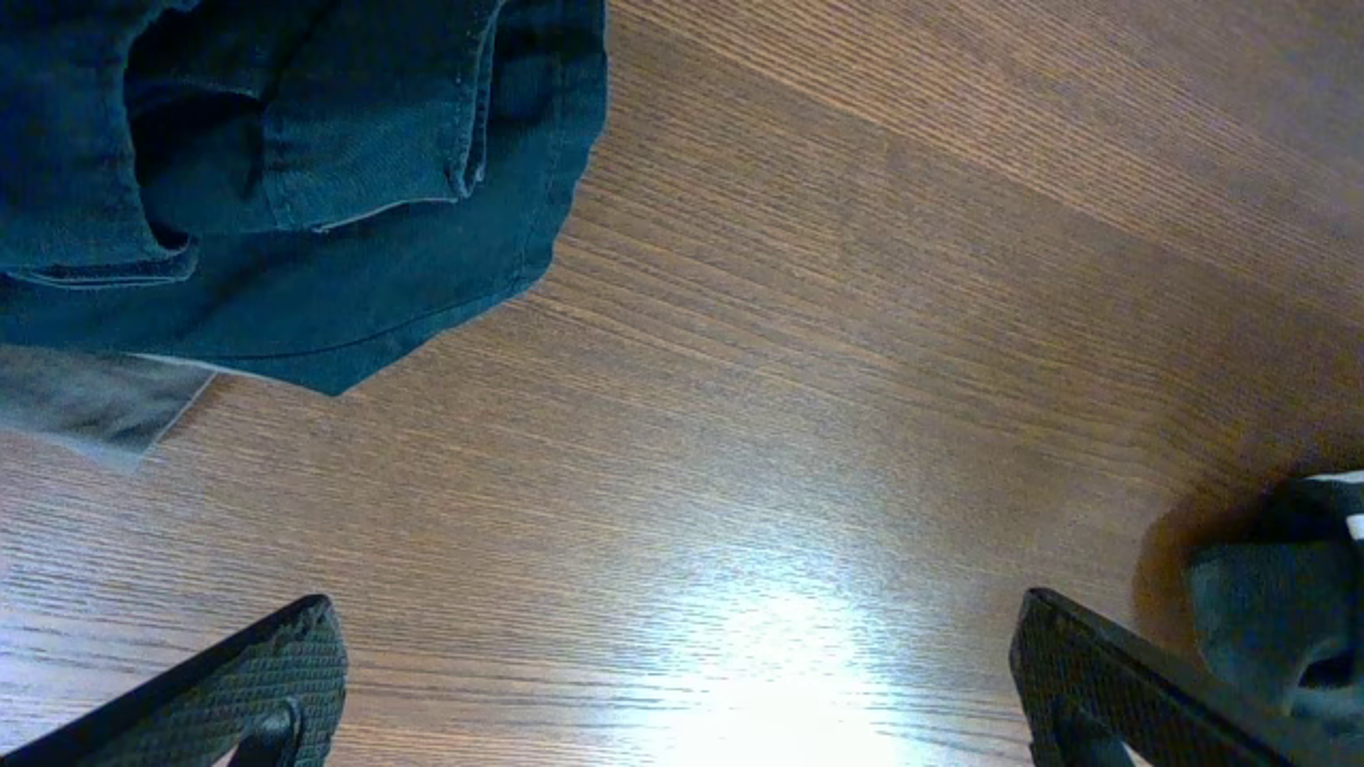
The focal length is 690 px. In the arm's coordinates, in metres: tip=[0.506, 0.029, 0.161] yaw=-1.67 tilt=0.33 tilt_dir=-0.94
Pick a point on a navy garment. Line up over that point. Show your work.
Navy garment: pixel (301, 160)
Spot straight below the gripper: (567, 371)
Gap right in the image ≈ -0.057 m
Gap up in the image ≈ 0.065 m
Image right, in the arm's axes = (cos(yaw), sin(yaw)) = (cos(-1.67), sin(-1.67)) = (-0.099, -0.995)
Image up, in the arm's axes = (-sin(yaw), cos(yaw)) = (0.995, -0.099)
Move = gap right · image right + gap up · image up = -0.057 · (-0.099, -0.995) + 0.065 · (0.995, -0.099) = (0.070, 0.050) m
Goal = tip + move = (0.506, 0.029) + (0.070, 0.050) = (0.576, 0.079) m
Distance to move = √(0.070² + 0.050²) = 0.086 m
Lined up already (within 0.02 m)? 0.086 ≥ 0.02, so no
